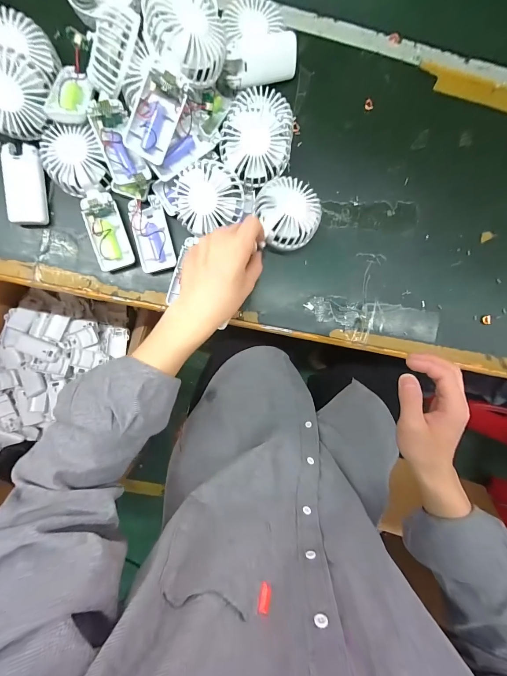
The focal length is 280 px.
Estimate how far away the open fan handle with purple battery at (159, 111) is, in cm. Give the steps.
Endpoints: (171, 73), (139, 156)
Actual size ≈ 10.1 cm
Size in pixels = √((171 − 139)² + (156 − 73)²) = 89 px
Depth = focal length × actual size ÷ size in pixels = 280 × 10.1 ÷ 89 = 31.8 cm
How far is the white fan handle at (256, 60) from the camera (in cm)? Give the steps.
Endpoints: (226, 67), (296, 53)
Actual size ≈ 9.1 cm
Size in pixels = √((296 − 226)² + (67 − 53)²) = 71 px
Depth = focal length × actual size ÷ size in pixels = 280 × 9.1 ÷ 71 = 35.9 cm
